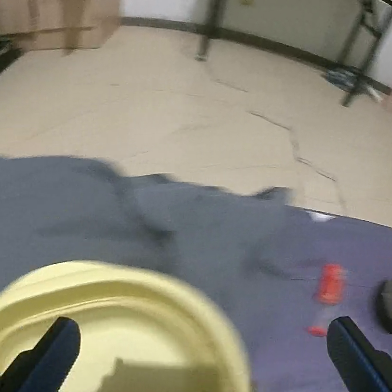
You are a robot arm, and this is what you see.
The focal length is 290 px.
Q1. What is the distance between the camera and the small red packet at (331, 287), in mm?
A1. ~288 millimeters

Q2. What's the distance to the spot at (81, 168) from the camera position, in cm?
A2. ~31 centimeters

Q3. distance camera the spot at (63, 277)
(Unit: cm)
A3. ~21 centimeters

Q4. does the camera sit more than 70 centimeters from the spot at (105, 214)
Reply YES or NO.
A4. NO

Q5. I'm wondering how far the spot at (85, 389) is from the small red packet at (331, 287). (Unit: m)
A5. ~0.27 meters

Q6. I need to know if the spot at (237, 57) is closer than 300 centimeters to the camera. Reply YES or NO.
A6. YES

